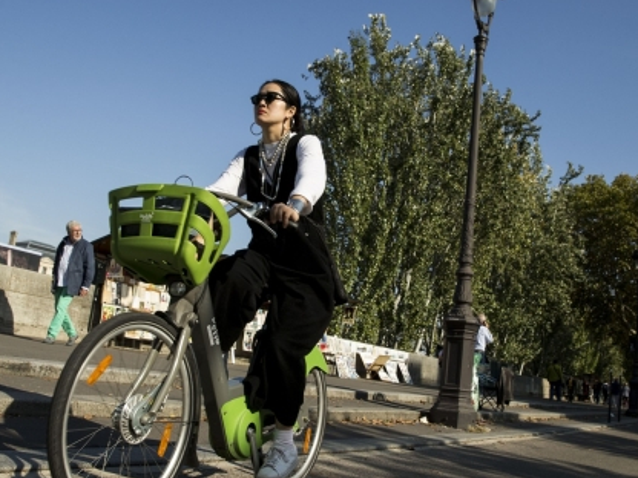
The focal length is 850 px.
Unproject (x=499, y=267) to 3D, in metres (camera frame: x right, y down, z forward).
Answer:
(7.58, 1.20, 35.42)

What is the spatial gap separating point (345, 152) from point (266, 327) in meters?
27.6

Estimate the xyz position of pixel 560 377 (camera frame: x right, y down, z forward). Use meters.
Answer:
(11.73, 6.75, 40.75)

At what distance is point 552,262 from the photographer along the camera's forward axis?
1534 inches

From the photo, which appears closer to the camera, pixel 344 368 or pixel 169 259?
pixel 169 259

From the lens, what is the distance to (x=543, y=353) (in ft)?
165

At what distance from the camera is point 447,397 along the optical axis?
11.7 meters

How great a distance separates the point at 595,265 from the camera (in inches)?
1879

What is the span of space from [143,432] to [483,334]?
11.1 m

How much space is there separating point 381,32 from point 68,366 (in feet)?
103

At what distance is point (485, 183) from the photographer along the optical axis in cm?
3322

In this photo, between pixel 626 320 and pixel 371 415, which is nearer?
pixel 371 415

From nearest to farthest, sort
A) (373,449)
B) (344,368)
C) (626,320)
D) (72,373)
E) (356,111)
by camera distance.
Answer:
(72,373)
(373,449)
(344,368)
(356,111)
(626,320)

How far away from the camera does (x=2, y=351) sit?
938 centimetres

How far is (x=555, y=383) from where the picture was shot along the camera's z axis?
4293 cm

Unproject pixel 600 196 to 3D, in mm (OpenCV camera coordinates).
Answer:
(15547, -2330, 46112)

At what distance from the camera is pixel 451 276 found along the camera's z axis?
33.5 meters

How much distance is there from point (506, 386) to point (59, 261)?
9.02 metres

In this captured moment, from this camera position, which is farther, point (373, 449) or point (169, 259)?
point (373, 449)

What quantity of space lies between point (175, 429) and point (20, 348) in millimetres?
7568

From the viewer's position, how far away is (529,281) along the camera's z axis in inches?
1545

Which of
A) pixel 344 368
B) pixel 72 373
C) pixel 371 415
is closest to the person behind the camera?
pixel 72 373

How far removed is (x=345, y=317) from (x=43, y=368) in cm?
2115
